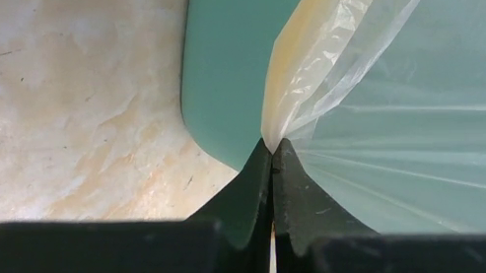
- Could you estimate how far the trash bag at <474, 91> is from the camera (centimetres)? Answer in a sentence.
- The trash bag at <474, 91> appears at a camera distance of 20.5 cm.
- side-to-side offset of the trash bag at <474, 91> from fingertips
Measure in centimetres. Answer in a sentence.
- I need to move sideways to line up with the trash bag at <474, 91>, and the move is 9.7 cm right.
